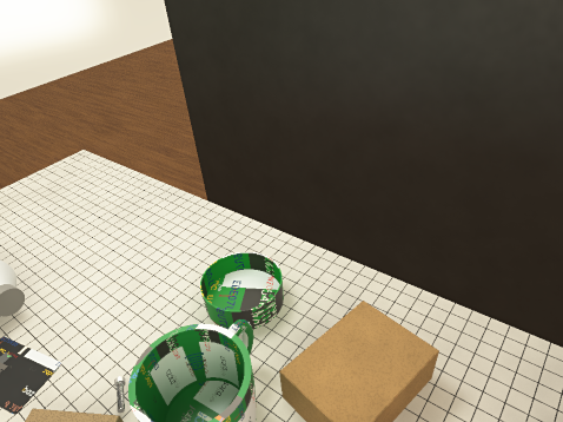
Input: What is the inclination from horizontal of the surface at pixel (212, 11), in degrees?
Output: 90 degrees
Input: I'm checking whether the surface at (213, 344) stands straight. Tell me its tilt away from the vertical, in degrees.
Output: 2 degrees
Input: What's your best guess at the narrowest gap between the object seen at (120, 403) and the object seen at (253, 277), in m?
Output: 0.094 metres
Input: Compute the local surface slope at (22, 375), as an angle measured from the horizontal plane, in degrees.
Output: 0 degrees
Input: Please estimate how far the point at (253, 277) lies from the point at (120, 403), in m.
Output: 0.176 metres
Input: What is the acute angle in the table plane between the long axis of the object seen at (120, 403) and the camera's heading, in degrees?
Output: 17 degrees
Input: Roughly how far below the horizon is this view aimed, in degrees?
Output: 36 degrees
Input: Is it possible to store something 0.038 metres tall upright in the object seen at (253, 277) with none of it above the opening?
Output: No
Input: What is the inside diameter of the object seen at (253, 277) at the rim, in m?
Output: 0.080 metres
